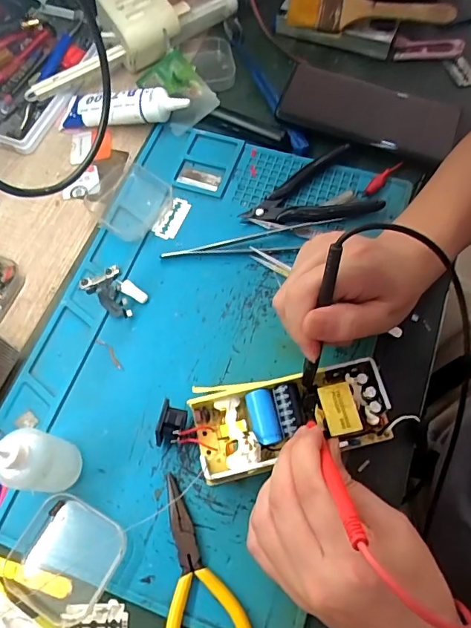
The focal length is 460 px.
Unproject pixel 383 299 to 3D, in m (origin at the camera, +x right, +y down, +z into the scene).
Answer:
(0.090, -0.009, 0.279)

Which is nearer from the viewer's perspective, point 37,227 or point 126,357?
point 126,357

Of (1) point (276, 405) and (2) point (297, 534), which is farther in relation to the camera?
(1) point (276, 405)

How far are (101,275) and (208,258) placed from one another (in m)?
0.089

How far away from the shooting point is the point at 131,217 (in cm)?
40.5

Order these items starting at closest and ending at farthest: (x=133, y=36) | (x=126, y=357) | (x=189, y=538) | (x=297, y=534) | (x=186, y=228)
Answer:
1. (x=297, y=534)
2. (x=189, y=538)
3. (x=126, y=357)
4. (x=186, y=228)
5. (x=133, y=36)

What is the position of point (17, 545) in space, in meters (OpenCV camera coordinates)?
(-0.144, 0.153, 0.303)

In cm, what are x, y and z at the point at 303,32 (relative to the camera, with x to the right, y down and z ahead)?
(7.1, -29.4, 47.8)

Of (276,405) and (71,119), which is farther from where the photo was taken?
(71,119)

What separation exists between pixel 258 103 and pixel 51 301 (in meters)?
0.274

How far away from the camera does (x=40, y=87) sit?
44.3 cm

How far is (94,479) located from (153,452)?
4.4 centimetres

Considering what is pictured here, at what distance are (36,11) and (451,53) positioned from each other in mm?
440

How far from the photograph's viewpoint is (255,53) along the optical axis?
0.482m

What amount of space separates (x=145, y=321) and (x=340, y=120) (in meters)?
0.259

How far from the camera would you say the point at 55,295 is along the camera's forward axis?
0.383m

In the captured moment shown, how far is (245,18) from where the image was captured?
1.580 feet

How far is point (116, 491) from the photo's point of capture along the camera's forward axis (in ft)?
1.032

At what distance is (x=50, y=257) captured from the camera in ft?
1.313

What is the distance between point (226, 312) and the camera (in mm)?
368

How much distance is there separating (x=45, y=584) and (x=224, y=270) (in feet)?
0.832

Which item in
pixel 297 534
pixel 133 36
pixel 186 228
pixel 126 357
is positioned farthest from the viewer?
pixel 133 36

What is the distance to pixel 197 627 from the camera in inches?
11.11
